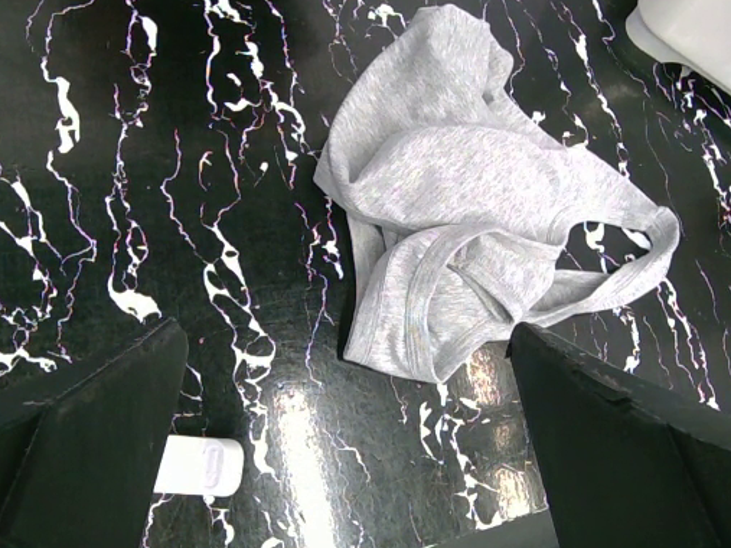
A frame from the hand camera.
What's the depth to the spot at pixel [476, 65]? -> From where the picture was taken, the spot at pixel [476, 65] is about 38.6 cm away.
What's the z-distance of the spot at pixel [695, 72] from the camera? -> Looking through the camera, the spot at pixel [695, 72] is about 54.5 cm away.
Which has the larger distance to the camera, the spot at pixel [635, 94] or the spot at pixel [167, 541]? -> Ranking the spot at pixel [635, 94] and the spot at pixel [167, 541] by depth, the farther comes out as the spot at pixel [635, 94].
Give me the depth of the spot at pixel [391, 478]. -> Looking through the camera, the spot at pixel [391, 478] is about 35.0 cm away.
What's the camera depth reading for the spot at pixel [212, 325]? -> The spot at pixel [212, 325] appears at a camera distance of 33.8 cm.
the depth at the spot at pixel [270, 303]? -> The spot at pixel [270, 303] sits 35.3 cm from the camera.
